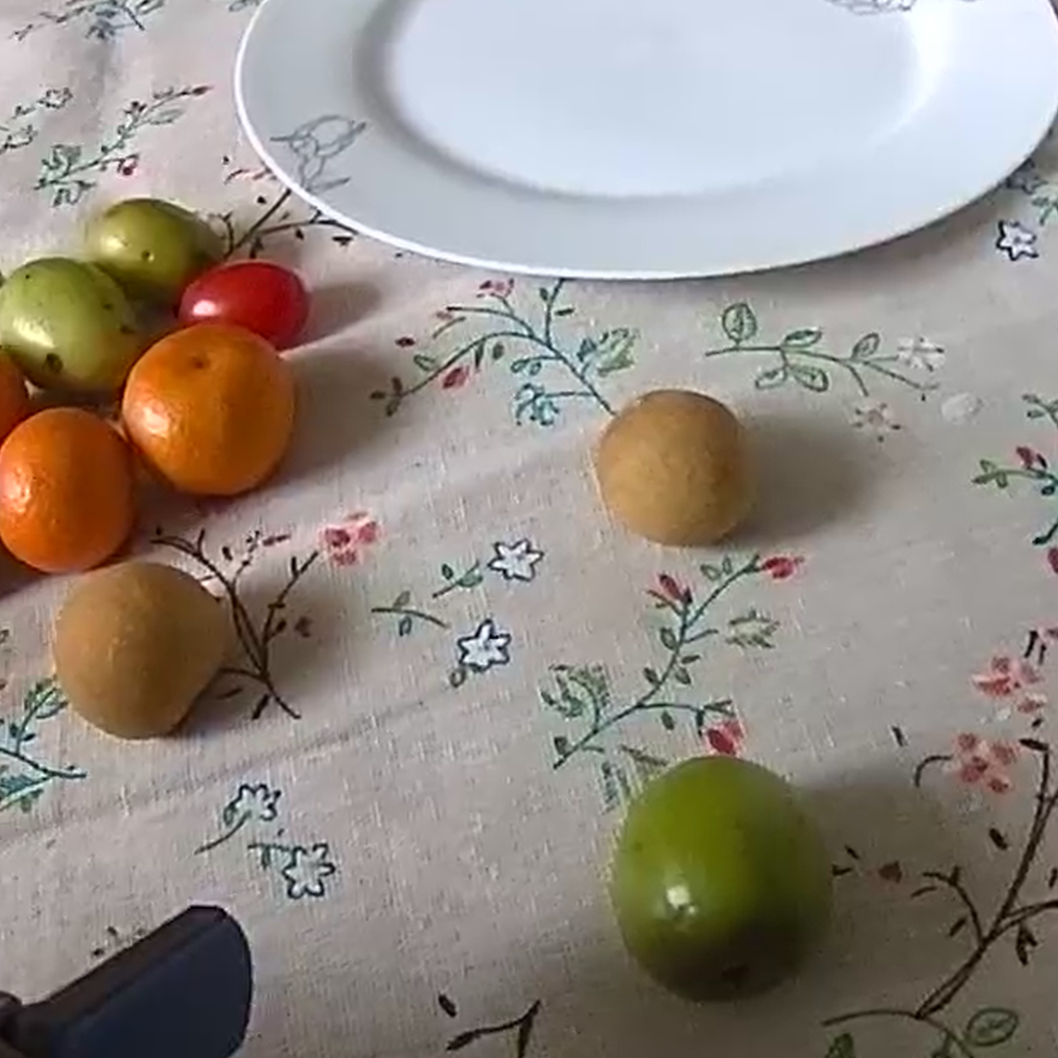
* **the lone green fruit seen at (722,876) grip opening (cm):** 2.8
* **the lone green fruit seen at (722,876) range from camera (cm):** 16.1
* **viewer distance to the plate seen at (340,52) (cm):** 29.5
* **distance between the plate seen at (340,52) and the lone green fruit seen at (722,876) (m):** 0.239
